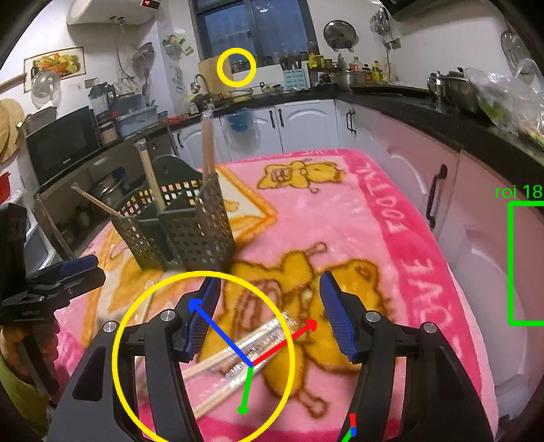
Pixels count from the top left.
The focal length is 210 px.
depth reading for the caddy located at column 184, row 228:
242 millimeters
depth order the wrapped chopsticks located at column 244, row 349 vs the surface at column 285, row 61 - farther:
The surface at column 285, row 61
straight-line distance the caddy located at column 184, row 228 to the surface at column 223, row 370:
170 millimeters
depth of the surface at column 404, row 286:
204 millimeters
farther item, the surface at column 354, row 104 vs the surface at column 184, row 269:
The surface at column 354, row 104
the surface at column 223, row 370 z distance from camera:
169 millimeters
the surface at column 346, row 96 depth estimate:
823 millimeters
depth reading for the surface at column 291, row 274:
261 millimeters
